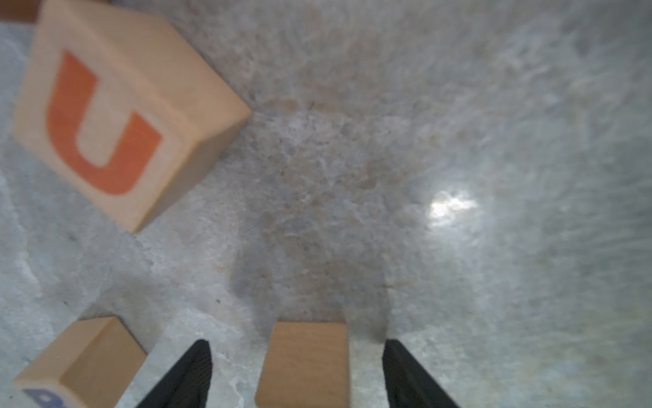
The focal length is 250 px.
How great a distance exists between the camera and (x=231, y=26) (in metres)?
0.061

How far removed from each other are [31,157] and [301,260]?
0.101 m

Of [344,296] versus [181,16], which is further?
[344,296]

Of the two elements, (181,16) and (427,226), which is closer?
(181,16)

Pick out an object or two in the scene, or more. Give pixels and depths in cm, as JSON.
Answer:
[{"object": "light-wood letter block", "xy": [305, 366], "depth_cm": 8.6}]

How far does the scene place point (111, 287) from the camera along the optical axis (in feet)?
0.340

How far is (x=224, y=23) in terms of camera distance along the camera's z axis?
6.1cm

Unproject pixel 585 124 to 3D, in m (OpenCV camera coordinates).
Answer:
(0.061, -0.017, 0.067)

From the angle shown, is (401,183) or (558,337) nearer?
(401,183)

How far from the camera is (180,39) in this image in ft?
0.194

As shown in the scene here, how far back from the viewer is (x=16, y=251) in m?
0.099

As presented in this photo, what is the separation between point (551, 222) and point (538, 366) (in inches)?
2.38

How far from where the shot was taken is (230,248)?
0.295ft

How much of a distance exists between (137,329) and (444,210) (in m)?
0.143

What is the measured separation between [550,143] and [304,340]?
0.304 ft

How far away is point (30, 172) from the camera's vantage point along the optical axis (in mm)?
82

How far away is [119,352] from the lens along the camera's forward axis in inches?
4.28

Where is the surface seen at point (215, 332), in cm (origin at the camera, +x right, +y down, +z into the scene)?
(-5.1, 5.4, 11.0)
